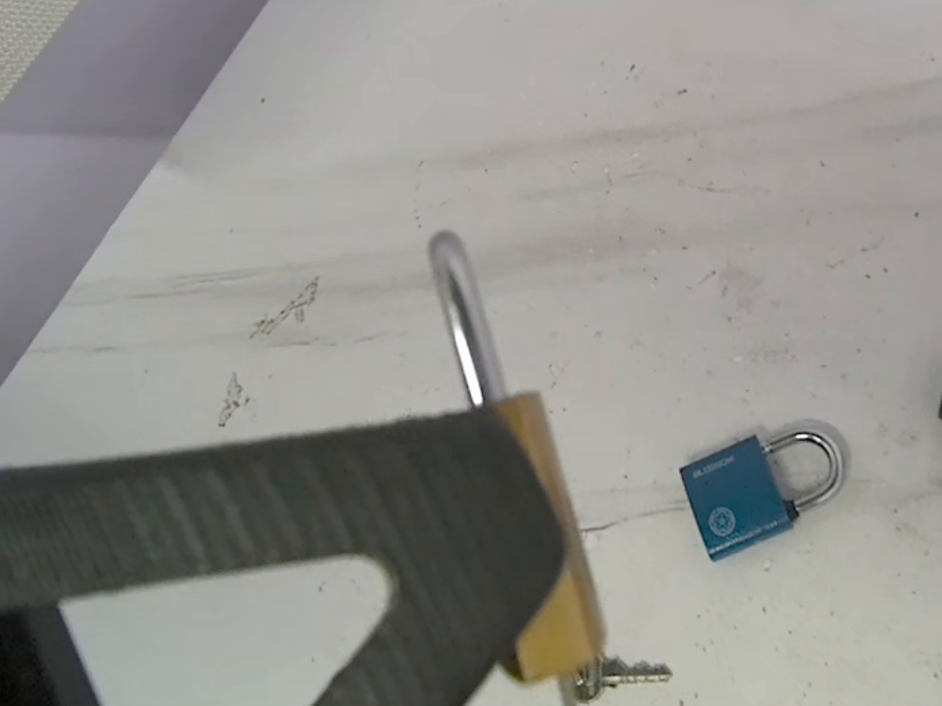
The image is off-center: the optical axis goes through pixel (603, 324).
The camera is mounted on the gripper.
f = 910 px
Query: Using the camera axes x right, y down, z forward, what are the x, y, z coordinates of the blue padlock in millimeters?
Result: (54, 67, 358)
